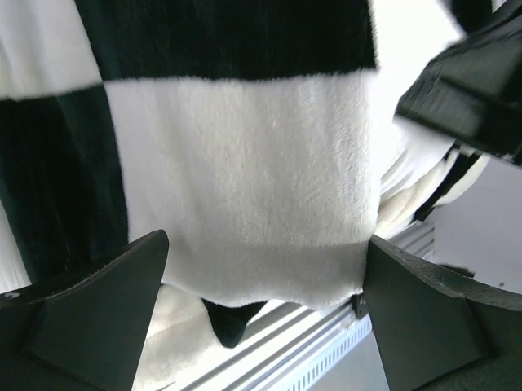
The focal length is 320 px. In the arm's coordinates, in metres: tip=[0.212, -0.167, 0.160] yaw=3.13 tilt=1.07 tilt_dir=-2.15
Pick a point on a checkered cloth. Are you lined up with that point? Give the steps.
Checkered cloth: at (229, 125)
Spot straight below the gripper: (259, 237)
Error right in the image ≈ -0.021 m
Error up in the image ≈ 0.048 m
Image right, in the arm's axes = (cos(yaw), sin(yaw)) = (cos(3.13), sin(3.13)) = (-1.000, 0.012)
Image up, in the arm's axes = (-sin(yaw), cos(yaw)) = (-0.012, -1.000)
Move = error right × image right + error up × image up = -0.021 × (-1.000, 0.012) + 0.048 × (-0.012, -1.000) = (0.020, -0.048) m
New position = tip + move = (0.212, -0.167) + (0.020, -0.048) = (0.232, -0.215) m
Distance to move = √(0.020² + (-0.048)²) = 0.052 m
Lined up (within 0.02 m)? 0.052 ≥ 0.02, so no
